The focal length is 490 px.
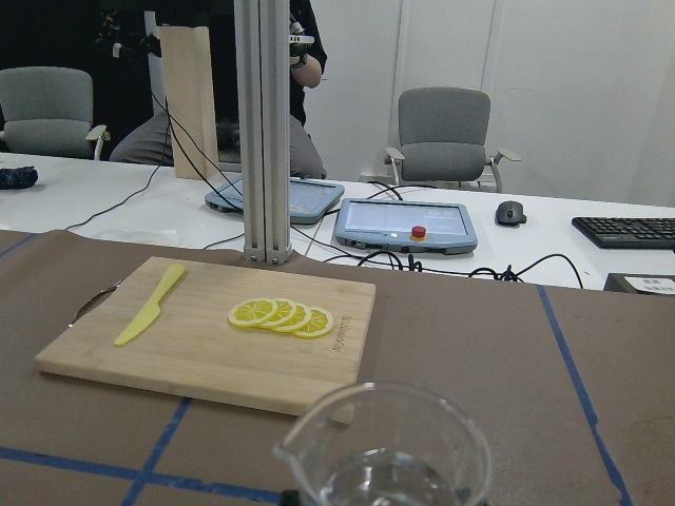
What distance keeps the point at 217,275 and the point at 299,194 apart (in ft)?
1.894

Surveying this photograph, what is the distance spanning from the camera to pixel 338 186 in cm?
126.8

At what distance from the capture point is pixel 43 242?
767 mm

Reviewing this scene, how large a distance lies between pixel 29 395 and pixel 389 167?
198.5 cm

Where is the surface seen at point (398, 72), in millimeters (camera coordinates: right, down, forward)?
(292, -883, 2401)

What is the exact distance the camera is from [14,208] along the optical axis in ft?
3.791

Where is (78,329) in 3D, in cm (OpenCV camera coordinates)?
(-29.4, 8.8, 55.0)

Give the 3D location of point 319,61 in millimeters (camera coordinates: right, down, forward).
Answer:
(-69, -670, 1721)

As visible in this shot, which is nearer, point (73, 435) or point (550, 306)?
point (73, 435)

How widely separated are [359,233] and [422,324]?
1.445 ft

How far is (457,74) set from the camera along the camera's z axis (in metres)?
2.377

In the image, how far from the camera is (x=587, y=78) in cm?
232.0

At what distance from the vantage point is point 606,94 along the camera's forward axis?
2342 millimetres

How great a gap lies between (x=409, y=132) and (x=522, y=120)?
2.006 ft

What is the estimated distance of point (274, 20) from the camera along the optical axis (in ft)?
1.906

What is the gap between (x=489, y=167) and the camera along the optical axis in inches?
96.82

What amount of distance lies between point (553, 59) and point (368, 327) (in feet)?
7.241

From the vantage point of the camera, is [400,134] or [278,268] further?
[400,134]

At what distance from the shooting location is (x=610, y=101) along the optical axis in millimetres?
2354

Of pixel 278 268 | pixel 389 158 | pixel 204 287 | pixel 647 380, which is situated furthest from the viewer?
pixel 389 158

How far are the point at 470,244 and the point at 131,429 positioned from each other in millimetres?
743

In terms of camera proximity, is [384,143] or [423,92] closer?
[423,92]

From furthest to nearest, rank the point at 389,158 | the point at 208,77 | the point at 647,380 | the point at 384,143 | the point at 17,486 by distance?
the point at 384,143 → the point at 389,158 → the point at 208,77 → the point at 647,380 → the point at 17,486
